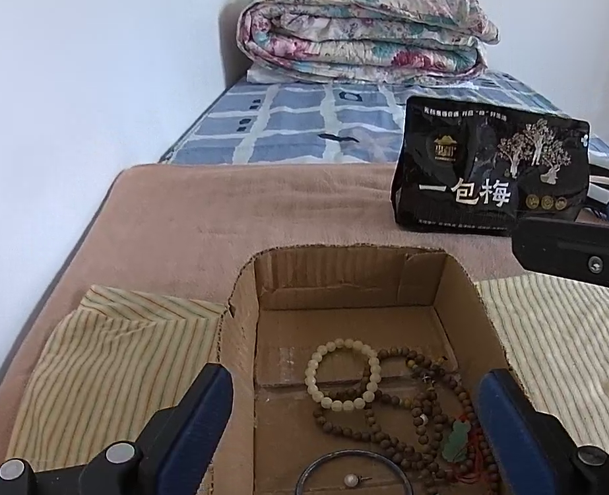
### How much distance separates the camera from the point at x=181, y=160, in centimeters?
roughly 67.0 centimeters

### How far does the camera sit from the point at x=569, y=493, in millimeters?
roughly 56 millimeters

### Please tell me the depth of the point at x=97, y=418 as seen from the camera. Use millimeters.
roughly 257 millimeters

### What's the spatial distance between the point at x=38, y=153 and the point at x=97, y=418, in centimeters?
roughly 28.9 centimeters

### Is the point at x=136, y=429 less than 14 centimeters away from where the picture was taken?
no

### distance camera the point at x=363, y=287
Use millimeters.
roughly 335 millimeters

